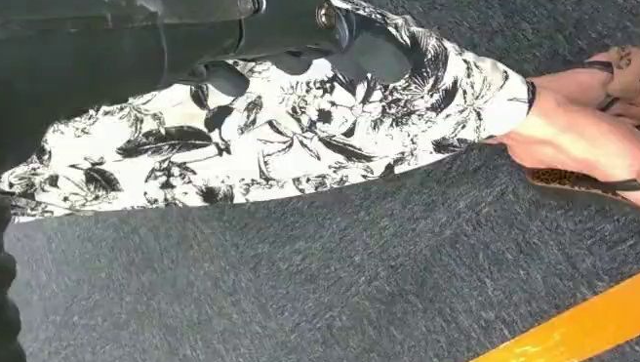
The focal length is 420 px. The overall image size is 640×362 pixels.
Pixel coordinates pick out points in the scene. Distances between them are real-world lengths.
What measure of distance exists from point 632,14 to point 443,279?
0.31 meters

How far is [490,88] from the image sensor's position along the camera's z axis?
0.35m

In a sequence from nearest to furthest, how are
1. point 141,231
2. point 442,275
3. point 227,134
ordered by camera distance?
point 227,134
point 442,275
point 141,231

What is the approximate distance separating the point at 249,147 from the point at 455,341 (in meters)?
0.29

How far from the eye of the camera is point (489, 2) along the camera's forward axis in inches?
18.35

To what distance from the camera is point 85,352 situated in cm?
66.4

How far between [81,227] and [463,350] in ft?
2.08

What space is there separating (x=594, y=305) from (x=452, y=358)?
14.5cm

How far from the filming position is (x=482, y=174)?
1.485 feet

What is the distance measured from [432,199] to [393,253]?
0.07 meters

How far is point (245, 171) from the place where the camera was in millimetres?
386

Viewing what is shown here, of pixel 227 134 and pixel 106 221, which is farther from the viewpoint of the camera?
pixel 106 221

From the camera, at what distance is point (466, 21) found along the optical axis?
1.553ft

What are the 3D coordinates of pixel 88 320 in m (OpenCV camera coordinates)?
(-0.383, 0.230, 0.668)

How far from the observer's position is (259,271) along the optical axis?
0.55 m

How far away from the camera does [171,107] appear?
1.105ft

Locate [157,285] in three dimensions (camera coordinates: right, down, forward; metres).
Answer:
(-0.244, 0.157, 0.615)

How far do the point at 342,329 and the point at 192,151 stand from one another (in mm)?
277

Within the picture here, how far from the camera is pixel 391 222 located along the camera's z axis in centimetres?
48.6

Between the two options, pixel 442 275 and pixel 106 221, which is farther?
pixel 106 221

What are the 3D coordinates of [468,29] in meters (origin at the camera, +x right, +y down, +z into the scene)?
(0.161, -0.164, 0.470)

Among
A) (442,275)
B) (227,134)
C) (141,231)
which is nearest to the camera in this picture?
(227,134)
